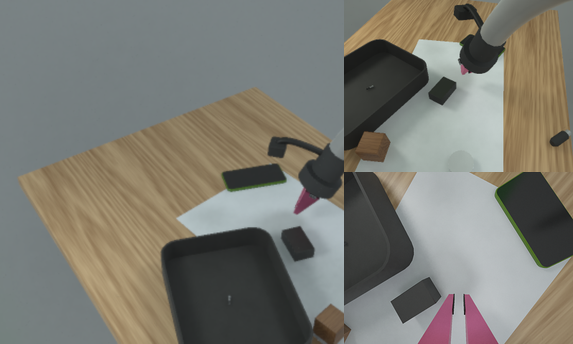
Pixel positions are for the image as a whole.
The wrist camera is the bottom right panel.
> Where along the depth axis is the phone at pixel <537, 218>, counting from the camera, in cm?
14
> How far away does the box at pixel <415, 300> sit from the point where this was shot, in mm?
145
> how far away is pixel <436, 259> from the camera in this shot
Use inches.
7
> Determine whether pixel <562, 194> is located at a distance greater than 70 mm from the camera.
Yes
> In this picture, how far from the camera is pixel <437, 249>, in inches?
7
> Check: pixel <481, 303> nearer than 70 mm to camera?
No
